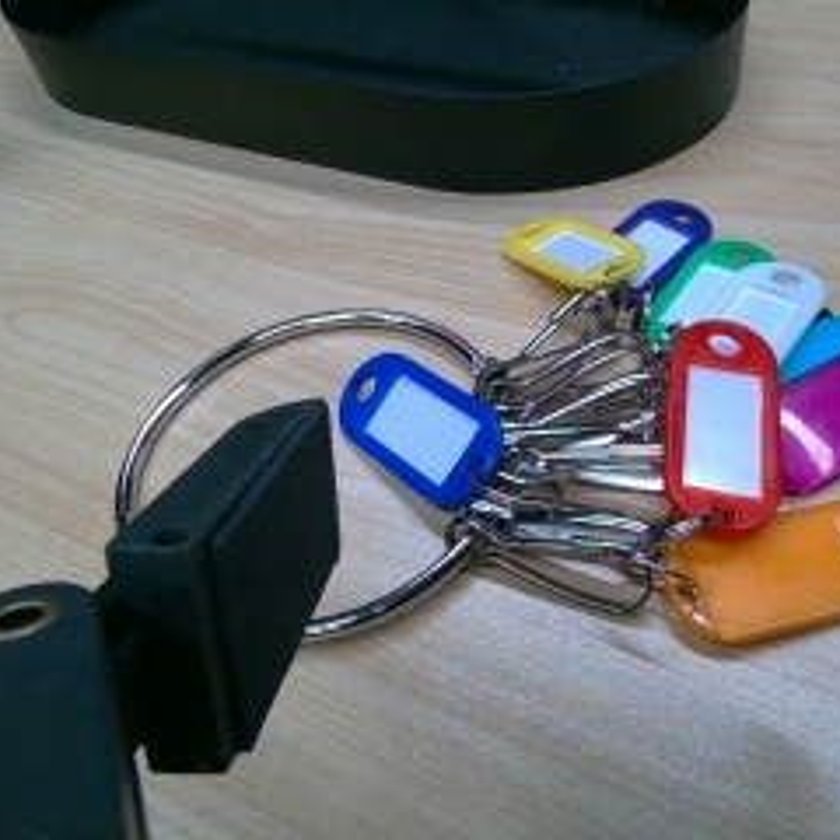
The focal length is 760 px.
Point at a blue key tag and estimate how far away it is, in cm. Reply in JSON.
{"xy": [428, 428], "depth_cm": 15.0}
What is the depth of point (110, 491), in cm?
16.0
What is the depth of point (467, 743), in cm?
12.1
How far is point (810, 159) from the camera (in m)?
0.227
